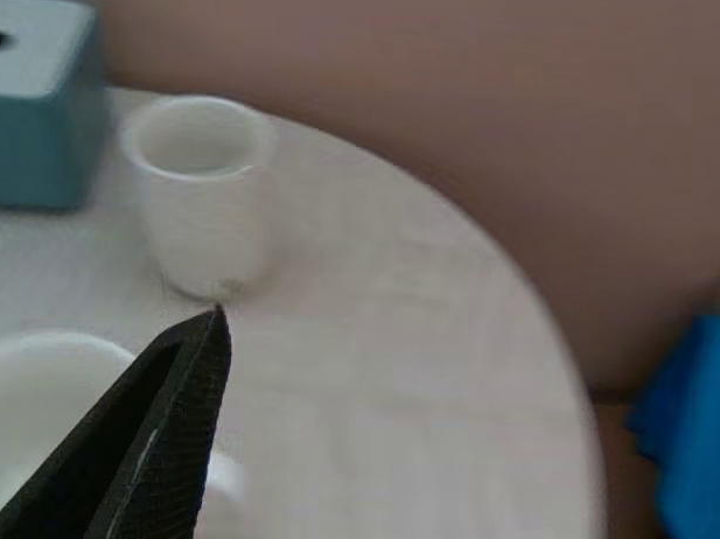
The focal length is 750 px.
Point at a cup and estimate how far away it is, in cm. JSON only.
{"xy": [195, 138], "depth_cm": 42.6}
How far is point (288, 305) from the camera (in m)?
0.464
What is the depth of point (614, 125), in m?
0.615
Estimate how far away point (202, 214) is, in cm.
40.4
